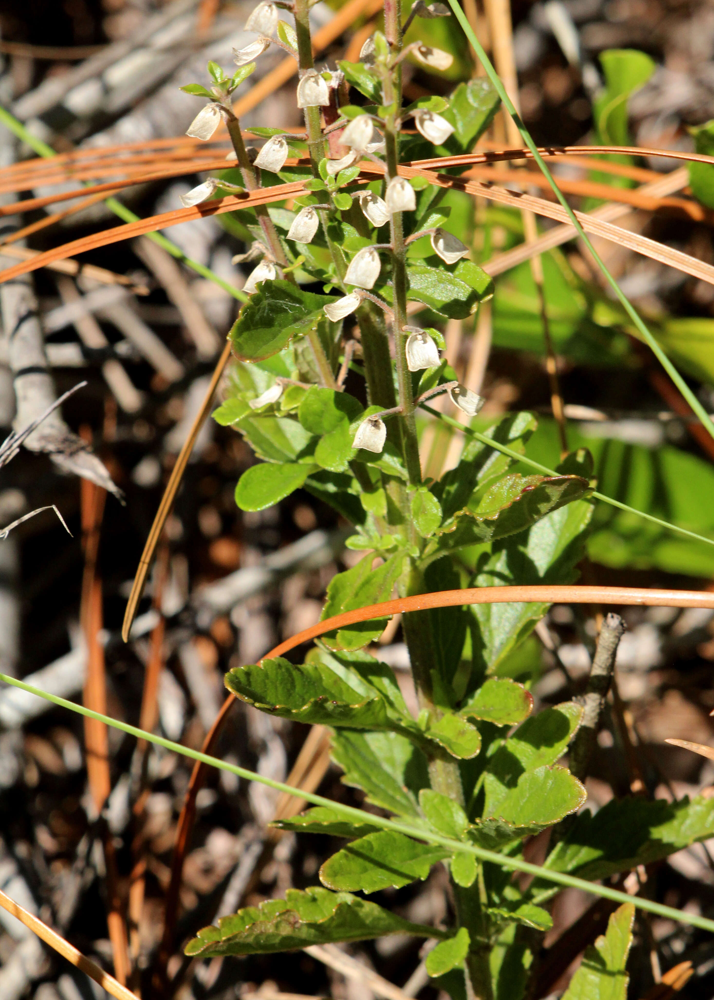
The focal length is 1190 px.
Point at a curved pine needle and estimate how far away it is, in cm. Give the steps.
Position in the image: (169, 497)
Edge pixels: (124, 641), (229, 341)
Apparent size = √((229 - 124)² + (641 - 341)²) = 318 px
Real size ≈ 6.5 cm
Distance = focal length × real size / apparent size = 1190 × 6.5 / 318 = 24.3 cm
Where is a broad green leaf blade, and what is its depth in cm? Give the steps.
Position in the image: (301, 924)
Edge pixels: (189, 942), (433, 928)
Apparent size = √((433 - 189)² + (942 - 928)²) = 244 px
Real size ≈ 4.0 cm
Distance = focal length × real size / apparent size = 1190 × 4.0 / 244 = 19.5 cm
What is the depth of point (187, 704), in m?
0.312
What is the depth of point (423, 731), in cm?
20.0
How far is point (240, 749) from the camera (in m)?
0.295
